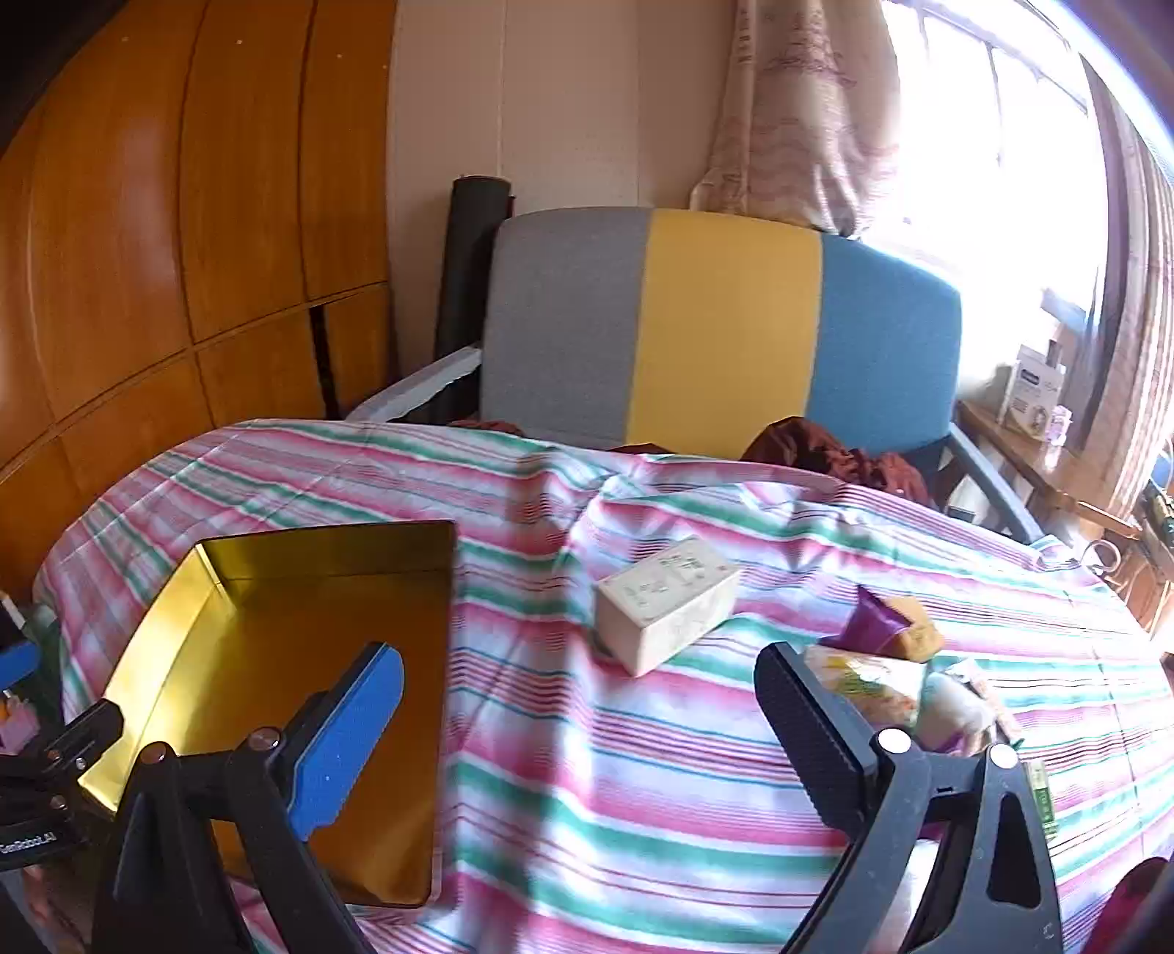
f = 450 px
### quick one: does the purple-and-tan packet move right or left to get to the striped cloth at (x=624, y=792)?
Left

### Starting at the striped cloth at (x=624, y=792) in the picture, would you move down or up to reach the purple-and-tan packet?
Up

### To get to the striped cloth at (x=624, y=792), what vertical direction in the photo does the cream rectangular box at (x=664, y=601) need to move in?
Down

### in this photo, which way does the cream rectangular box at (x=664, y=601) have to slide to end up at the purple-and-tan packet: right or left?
Right

